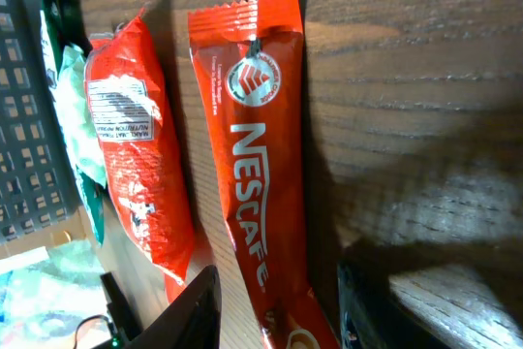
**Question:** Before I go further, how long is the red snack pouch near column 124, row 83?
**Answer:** 125 millimeters

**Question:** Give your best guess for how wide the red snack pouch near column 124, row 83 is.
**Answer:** 42 millimeters

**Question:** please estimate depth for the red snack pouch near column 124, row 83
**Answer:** 150 millimeters

